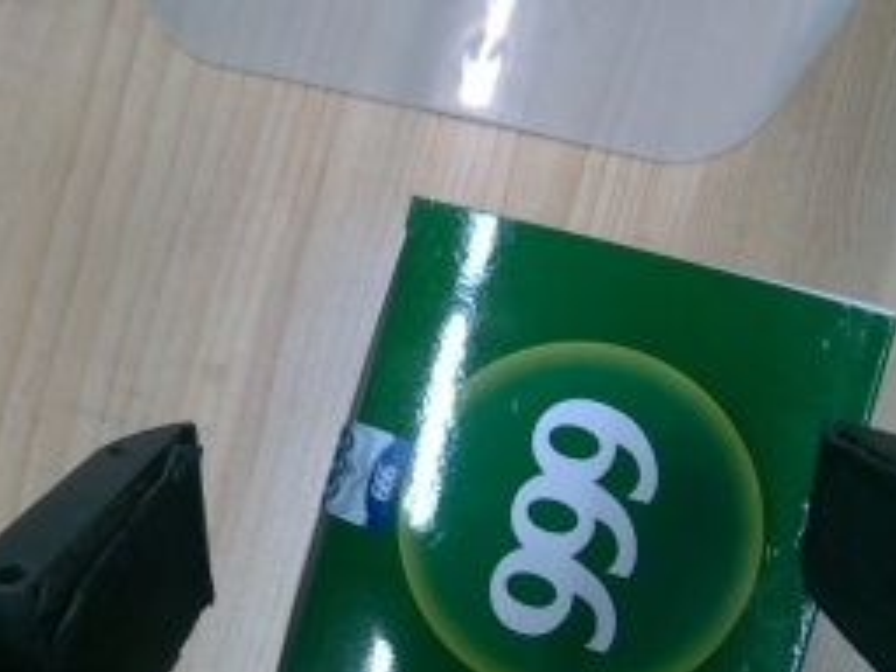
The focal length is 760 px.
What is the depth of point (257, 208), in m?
0.211
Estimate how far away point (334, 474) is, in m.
0.122
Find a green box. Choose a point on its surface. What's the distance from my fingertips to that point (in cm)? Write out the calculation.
Where the fingertips would meet: pixel (492, 470), depth ≈ 11.4 cm
Green box: pixel (547, 635), depth ≈ 11.6 cm
Forward = object depth - fingertip depth = 11.6 - 11.4 = 0.2 cm
Right of the fingertips ≈ 0.9 cm
Down from the fingertips ≈ 2.5 cm
Total distance = √(forward² + right² + down²) = √(0.2² + 0.9² + 2.5²) = 2.7 cm
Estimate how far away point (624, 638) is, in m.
0.115
